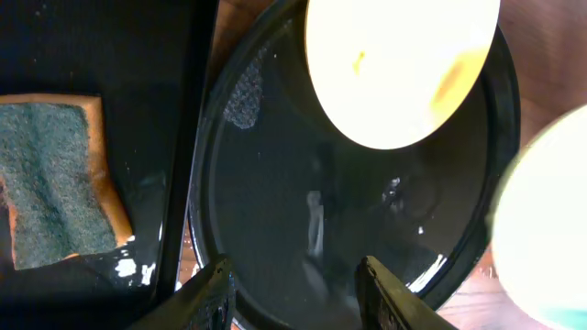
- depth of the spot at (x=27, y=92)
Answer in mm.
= 162
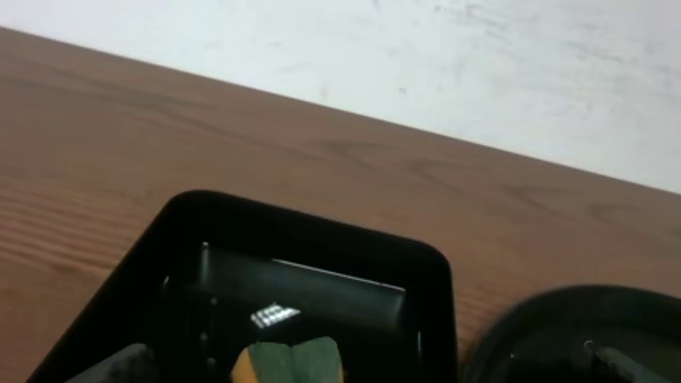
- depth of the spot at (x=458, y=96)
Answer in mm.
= 580
